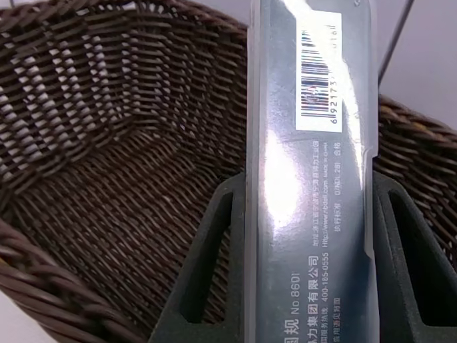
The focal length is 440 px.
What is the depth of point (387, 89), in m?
0.258
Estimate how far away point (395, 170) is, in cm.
25.5
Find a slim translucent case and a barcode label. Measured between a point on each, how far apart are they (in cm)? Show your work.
Slim translucent case: pixel (312, 308), depth ≈ 12.1 cm
Barcode label: pixel (318, 24), depth ≈ 12.5 cm
Gap in the image plane ≈ 8.1 cm
Depth gap = 12.5 − 12.1 = 0.4 cm
Straight-line distance = √(gap in the image plane² + depth gap²) = √(8.1² + 0.4²) = 8.1 cm
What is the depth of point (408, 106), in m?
0.254
